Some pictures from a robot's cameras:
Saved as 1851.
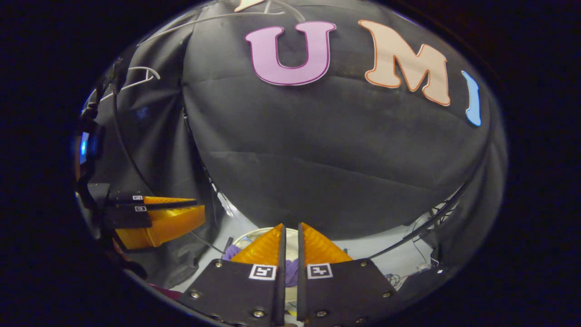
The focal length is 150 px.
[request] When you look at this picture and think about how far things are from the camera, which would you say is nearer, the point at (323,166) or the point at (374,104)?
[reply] the point at (374,104)
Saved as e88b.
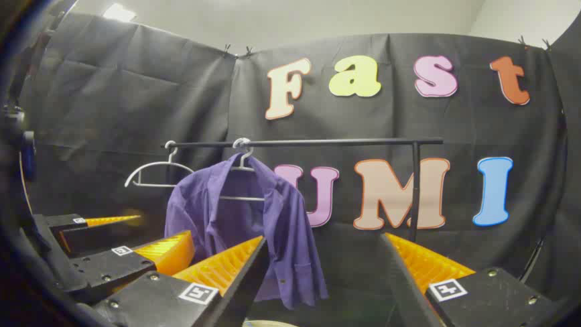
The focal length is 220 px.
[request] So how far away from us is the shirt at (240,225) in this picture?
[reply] 0.609 meters
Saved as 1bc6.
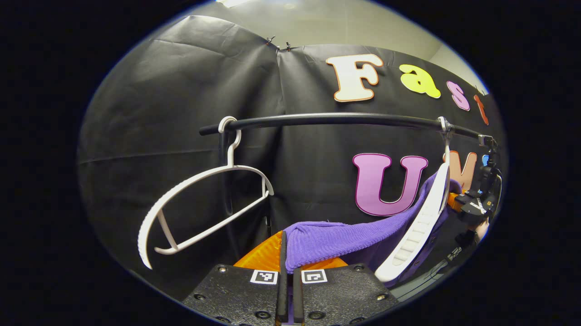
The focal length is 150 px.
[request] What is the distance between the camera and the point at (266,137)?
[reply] 0.510 meters
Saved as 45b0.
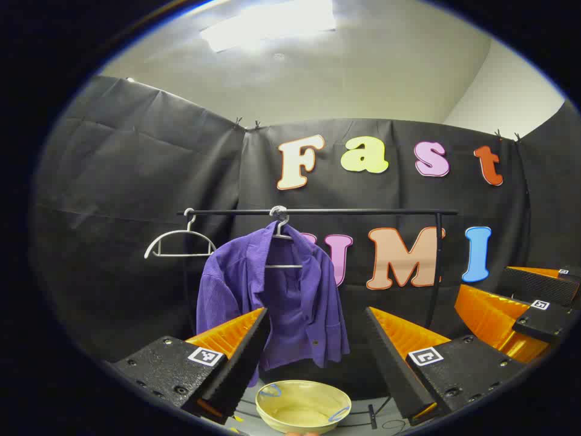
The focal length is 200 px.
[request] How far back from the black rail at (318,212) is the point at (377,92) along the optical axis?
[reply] 0.900 meters
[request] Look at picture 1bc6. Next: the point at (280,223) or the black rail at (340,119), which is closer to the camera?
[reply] the black rail at (340,119)
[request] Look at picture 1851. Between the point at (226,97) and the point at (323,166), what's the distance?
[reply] 0.462 meters
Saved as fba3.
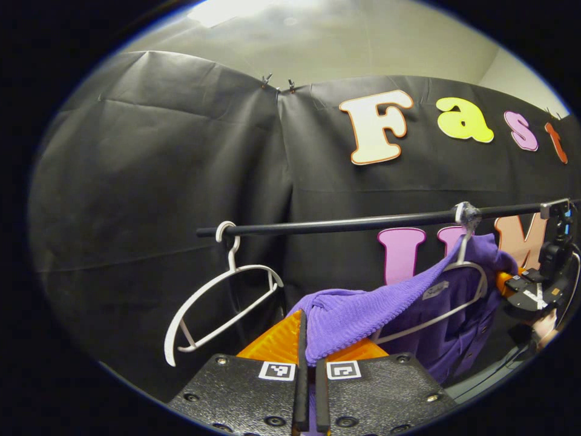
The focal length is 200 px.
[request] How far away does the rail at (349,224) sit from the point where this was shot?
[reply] 0.230 meters
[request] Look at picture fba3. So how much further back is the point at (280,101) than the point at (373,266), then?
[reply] 0.181 meters
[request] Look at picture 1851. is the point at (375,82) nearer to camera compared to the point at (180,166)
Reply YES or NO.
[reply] YES
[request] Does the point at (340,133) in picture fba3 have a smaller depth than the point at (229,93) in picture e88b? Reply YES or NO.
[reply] YES
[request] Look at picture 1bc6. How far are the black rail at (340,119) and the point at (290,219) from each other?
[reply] 0.541 meters
